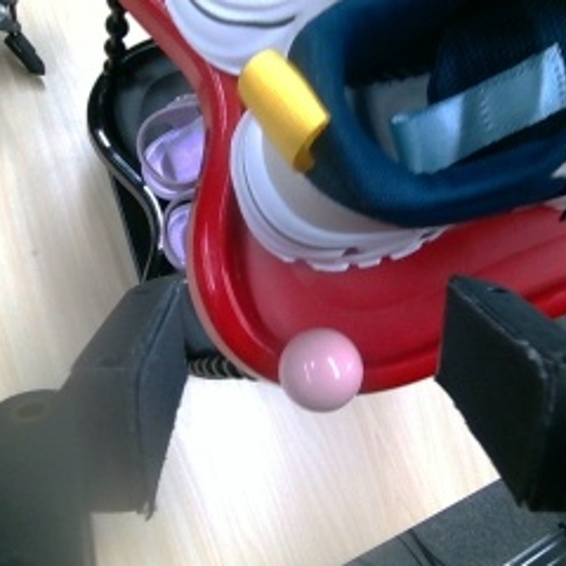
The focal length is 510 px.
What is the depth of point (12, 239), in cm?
47.9
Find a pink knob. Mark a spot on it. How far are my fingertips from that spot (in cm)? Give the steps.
Where the fingertips would meet: pixel (308, 321), depth ~ 11.2 cm
Pink knob: pixel (319, 362), depth ~ 18.4 cm
Forward = object depth - fingertip depth = 18.4 - 11.2 = 7.2 cm
Right of the fingertips ~ 1.0 cm
Down from the fingertips ~ 2.0 cm
Straight-line distance = sqrt(forward**2 + right**2 + down**2) = sqrt(7.2**2 + 1.0**2 + 2.0**2) = 7.5 cm
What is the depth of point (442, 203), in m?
0.132
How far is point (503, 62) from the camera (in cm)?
15.0
